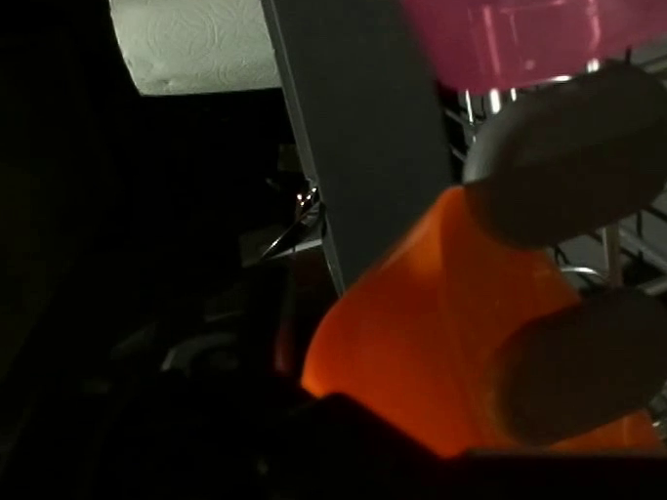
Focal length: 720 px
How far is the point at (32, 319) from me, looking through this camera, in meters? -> ~0.899 meters.
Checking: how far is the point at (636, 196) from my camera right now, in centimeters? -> ~18.1 centimeters.
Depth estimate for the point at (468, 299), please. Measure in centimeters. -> ~18.4 centimeters.
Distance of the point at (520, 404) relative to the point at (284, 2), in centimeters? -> ~35.3 centimeters.
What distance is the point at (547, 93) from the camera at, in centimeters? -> ~16.4 centimeters.
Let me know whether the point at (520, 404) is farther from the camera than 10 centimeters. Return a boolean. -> True
